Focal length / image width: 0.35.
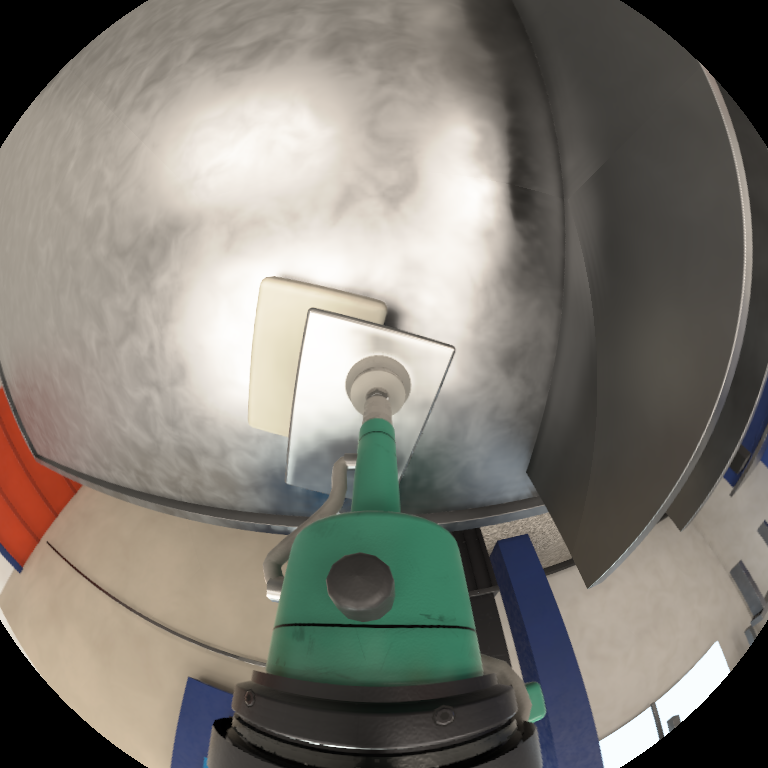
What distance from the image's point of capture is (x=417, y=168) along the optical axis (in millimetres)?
211

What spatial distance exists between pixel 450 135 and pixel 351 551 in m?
0.34

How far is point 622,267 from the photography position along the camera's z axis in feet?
0.53

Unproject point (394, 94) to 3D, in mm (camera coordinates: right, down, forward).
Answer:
(11, -305, 169)

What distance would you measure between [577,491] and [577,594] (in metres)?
3.53

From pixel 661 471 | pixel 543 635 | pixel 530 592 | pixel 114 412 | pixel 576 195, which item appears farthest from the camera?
pixel 530 592

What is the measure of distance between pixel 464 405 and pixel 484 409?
0.03 metres

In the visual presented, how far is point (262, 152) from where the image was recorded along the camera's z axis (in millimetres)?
193

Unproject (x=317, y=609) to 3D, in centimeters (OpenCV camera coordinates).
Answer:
(-1.3, 4.5, 4.0)

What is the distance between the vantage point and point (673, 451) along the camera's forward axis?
0.387 feet

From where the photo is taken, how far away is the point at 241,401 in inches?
12.52

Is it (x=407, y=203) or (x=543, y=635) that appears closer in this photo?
(x=407, y=203)

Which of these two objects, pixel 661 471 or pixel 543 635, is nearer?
pixel 661 471

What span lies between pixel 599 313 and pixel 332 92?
364 mm

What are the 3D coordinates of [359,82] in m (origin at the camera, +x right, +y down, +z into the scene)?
(-0.026, -0.323, 0.159)

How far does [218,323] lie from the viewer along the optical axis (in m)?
0.27

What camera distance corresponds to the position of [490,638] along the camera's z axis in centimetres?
38.1

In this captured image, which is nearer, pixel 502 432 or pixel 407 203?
pixel 407 203

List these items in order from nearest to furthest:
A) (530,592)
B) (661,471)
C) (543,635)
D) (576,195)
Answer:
1. (661,471)
2. (576,195)
3. (543,635)
4. (530,592)

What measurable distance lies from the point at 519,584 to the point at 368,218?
2.32 m

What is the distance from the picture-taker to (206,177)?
7.77 inches

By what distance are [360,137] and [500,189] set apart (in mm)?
155

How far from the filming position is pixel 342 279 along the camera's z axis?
10.26 inches
